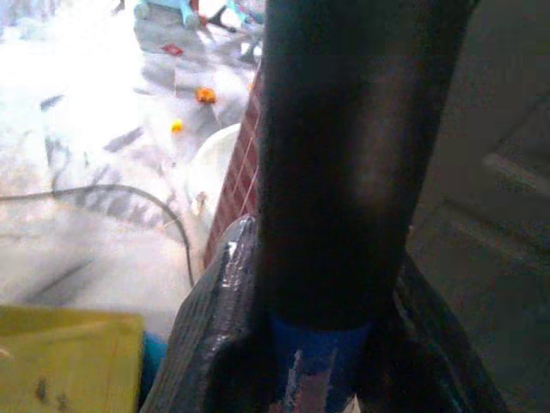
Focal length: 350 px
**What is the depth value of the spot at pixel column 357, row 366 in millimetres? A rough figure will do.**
66 mm

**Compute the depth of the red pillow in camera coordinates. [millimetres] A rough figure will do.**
not visible

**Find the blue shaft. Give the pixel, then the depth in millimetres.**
column 313, row 369, 64 mm

